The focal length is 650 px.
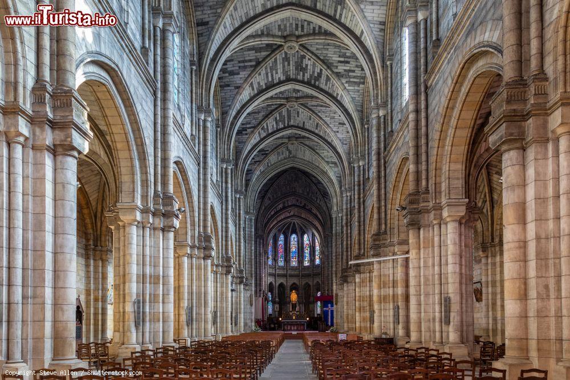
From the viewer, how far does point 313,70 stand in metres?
43.4

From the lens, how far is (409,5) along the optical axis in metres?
25.4

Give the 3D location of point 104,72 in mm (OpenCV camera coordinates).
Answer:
(-5121, -3322, 18250)

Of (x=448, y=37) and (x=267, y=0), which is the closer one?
(x=448, y=37)

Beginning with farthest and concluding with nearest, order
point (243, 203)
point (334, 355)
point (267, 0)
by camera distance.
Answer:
point (243, 203) → point (267, 0) → point (334, 355)

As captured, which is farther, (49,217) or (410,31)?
(410,31)

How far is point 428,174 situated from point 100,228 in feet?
62.1

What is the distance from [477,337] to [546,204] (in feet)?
68.8

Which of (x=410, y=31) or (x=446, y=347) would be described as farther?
(x=410, y=31)

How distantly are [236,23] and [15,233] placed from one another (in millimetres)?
24815

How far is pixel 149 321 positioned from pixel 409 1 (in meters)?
15.8

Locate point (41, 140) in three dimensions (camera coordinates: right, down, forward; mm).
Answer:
(-4803, -980, 12742)

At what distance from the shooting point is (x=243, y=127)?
5147 centimetres

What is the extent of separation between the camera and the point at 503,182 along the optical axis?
43.5 ft

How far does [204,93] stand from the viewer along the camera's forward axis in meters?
34.8

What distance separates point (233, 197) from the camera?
175 feet

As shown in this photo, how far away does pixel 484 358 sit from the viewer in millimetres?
21234

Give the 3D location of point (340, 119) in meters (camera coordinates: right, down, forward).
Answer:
(4.35, -5.53, 50.47)

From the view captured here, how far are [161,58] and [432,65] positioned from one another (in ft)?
33.3

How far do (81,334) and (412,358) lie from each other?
2177 centimetres

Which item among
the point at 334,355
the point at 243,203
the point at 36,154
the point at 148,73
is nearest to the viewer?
the point at 36,154

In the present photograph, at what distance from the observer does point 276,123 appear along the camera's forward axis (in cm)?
5331

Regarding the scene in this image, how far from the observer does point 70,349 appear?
43.9 ft
